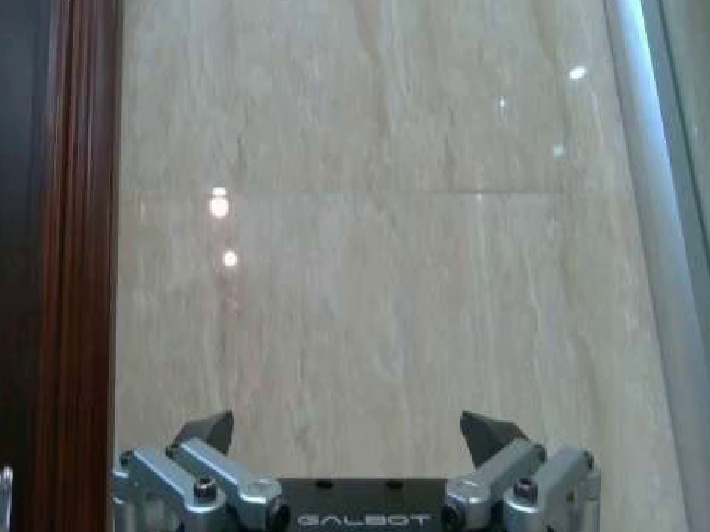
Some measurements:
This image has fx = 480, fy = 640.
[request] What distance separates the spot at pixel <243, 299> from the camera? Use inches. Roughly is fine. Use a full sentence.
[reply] From the lens, the spot at pixel <243, 299> is about 16 in away.
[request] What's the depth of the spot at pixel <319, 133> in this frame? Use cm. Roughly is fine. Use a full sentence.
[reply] Measured from the camera, the spot at pixel <319, 133> is 44 cm away.
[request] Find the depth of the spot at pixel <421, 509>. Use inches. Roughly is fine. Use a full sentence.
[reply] In this image, the depth of the spot at pixel <421, 509> is roughly 5 in.
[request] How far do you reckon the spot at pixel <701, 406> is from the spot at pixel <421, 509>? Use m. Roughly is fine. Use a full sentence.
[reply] The spot at pixel <701, 406> and the spot at pixel <421, 509> are 0.43 m apart.
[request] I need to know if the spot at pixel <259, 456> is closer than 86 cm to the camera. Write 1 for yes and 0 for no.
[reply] 1
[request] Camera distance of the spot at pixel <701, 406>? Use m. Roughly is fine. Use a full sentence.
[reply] The range from the camera to the spot at pixel <701, 406> is 0.44 m.
